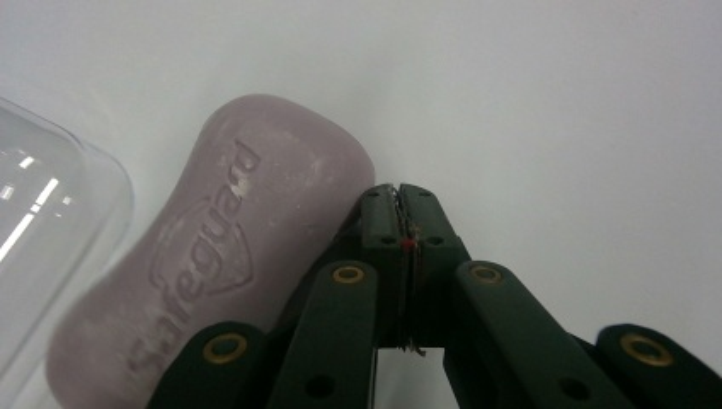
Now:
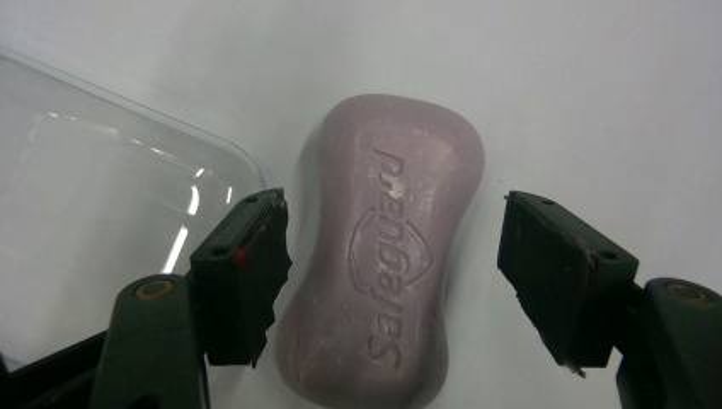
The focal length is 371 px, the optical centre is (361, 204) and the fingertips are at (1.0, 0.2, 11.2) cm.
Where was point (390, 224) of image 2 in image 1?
[218, 221]
